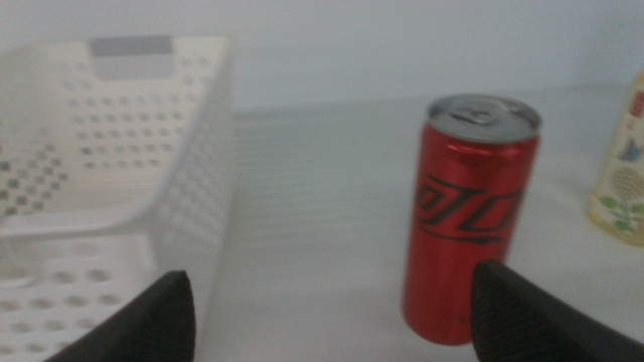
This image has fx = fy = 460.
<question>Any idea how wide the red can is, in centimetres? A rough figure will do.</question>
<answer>roughly 5 centimeters</answer>
